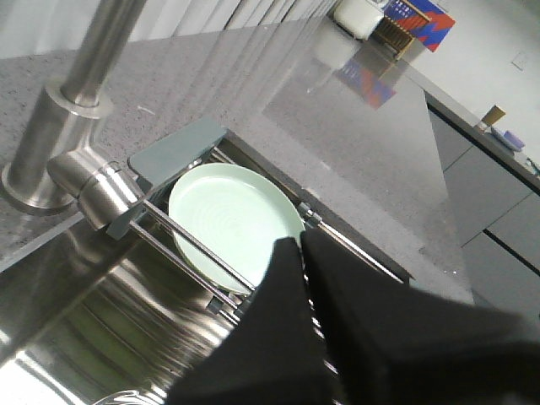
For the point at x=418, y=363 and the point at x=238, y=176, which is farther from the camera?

the point at x=238, y=176

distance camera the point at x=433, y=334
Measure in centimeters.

6.6 centimeters

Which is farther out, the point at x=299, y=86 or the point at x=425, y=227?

the point at x=299, y=86

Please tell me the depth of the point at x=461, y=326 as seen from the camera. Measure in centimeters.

6.6 centimeters

